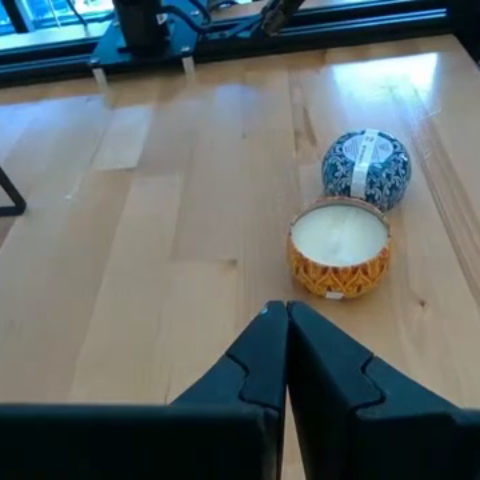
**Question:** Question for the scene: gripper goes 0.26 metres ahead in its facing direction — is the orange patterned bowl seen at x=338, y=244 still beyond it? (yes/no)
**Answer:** No

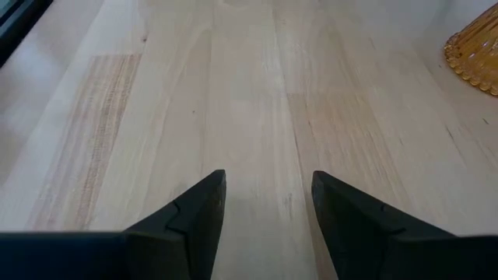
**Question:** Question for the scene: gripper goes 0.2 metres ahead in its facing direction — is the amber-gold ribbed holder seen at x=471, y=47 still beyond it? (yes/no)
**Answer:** No

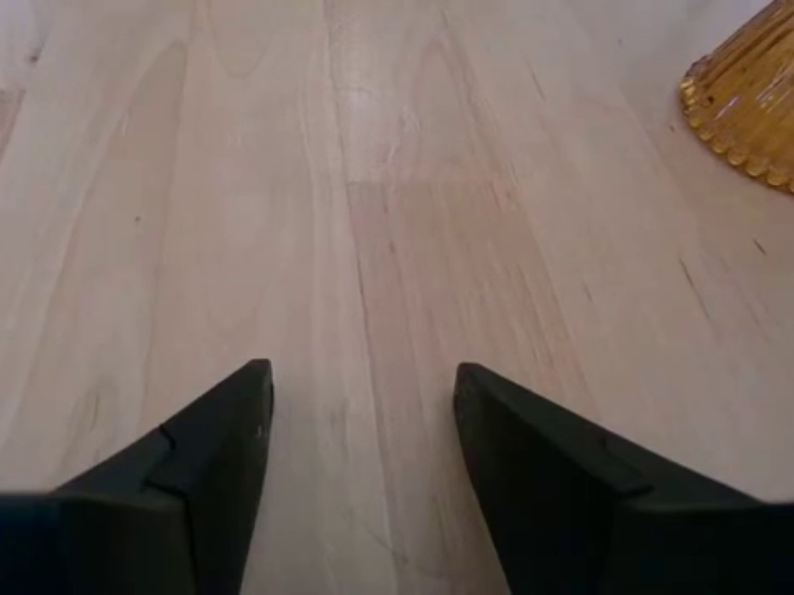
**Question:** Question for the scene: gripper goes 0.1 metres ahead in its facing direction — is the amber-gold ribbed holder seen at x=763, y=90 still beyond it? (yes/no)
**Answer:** No

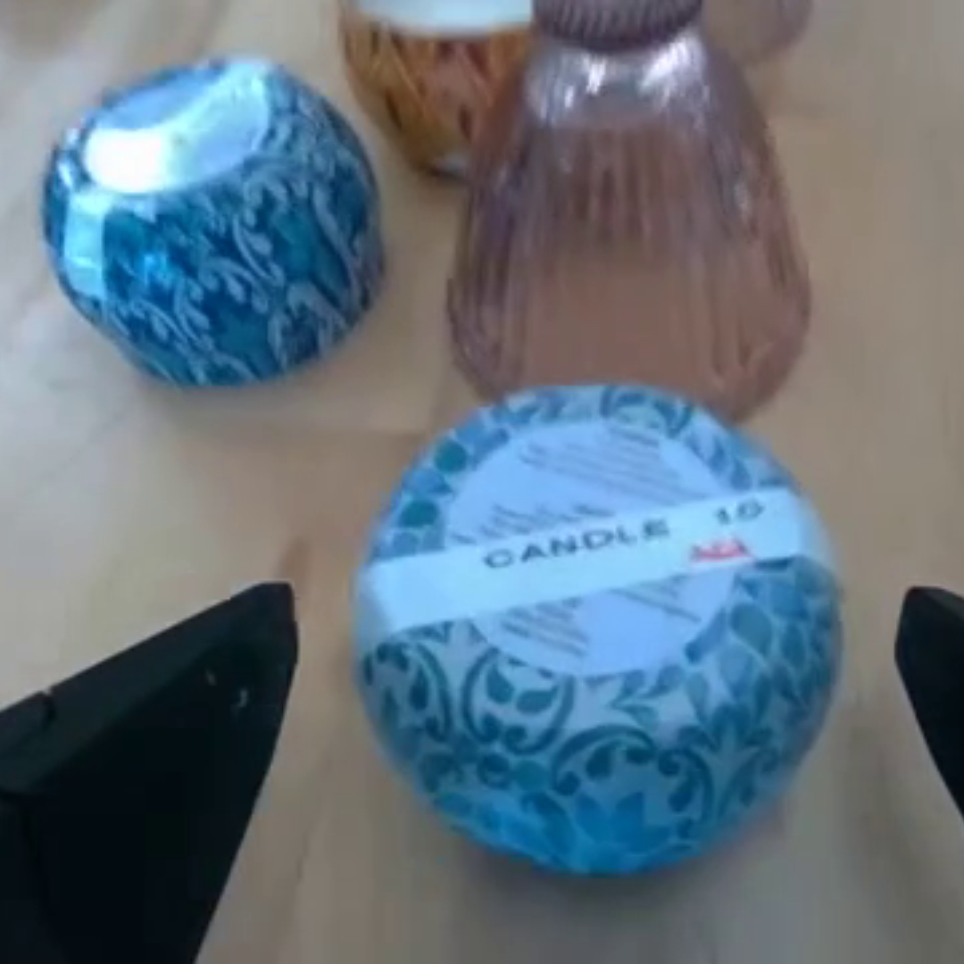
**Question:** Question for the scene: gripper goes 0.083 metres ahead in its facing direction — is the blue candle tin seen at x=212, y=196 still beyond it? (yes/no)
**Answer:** No

